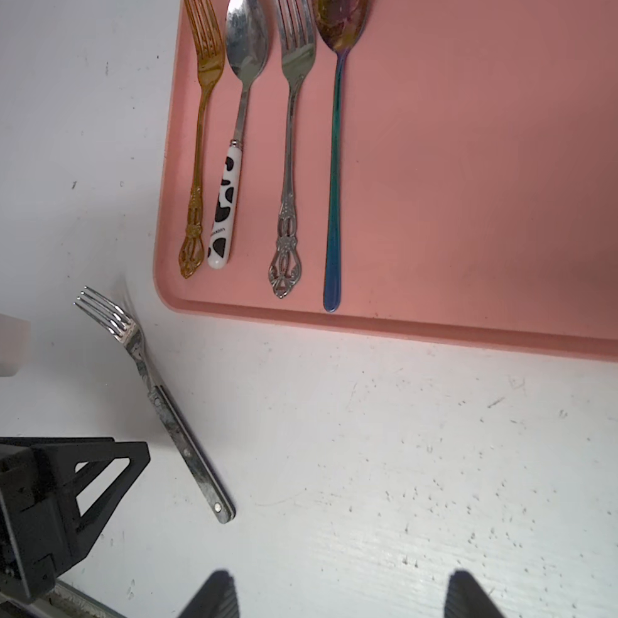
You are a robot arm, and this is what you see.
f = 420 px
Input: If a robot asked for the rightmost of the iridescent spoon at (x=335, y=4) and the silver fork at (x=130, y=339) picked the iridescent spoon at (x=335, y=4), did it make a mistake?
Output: no
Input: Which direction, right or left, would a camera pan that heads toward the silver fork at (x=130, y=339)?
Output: left
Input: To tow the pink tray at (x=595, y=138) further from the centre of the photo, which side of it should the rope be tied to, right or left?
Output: right
